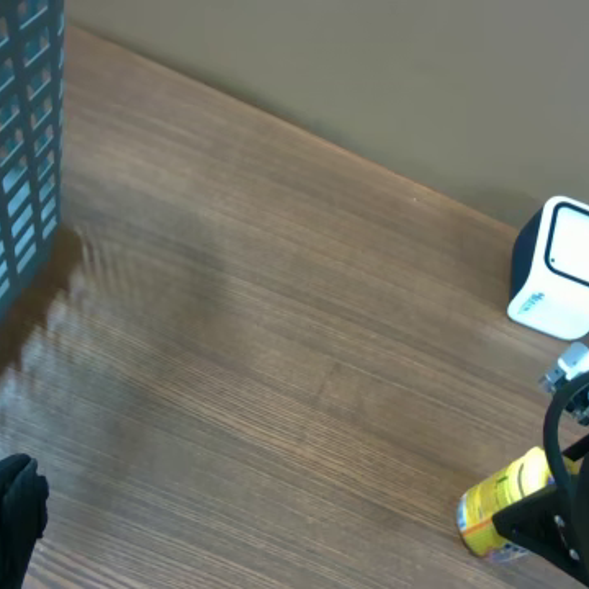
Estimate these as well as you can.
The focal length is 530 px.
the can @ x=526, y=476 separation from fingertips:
0.309 m.
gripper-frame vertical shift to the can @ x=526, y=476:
Down 0.192 m.
